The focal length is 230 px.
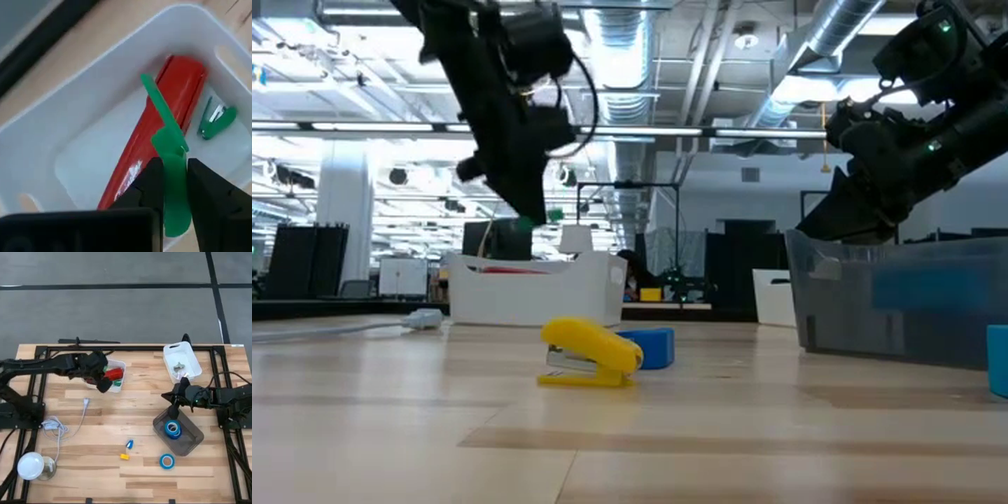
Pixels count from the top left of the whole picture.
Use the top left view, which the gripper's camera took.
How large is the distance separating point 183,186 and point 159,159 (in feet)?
0.051

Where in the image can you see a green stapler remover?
(170, 151)

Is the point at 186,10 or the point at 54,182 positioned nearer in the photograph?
the point at 186,10

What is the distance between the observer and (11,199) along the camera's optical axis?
0.169 m

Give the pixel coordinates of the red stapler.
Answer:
(155,127)

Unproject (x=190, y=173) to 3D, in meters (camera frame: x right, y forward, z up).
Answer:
(0.026, 0.087, -0.019)

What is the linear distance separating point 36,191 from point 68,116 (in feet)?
0.213

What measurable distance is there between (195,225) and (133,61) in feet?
0.482

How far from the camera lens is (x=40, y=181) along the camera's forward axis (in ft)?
0.655

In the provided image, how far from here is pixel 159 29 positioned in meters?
0.177

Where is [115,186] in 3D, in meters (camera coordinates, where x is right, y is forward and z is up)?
(-0.007, 0.165, -0.043)

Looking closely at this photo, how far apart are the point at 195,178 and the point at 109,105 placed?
0.160 meters

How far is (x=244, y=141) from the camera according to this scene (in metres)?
0.206

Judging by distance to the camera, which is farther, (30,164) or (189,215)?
(30,164)

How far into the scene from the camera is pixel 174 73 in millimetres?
187

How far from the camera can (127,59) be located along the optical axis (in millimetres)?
186

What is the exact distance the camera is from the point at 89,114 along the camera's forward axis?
22.1 cm

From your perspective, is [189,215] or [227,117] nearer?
[189,215]

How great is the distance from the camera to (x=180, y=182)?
3.67 inches
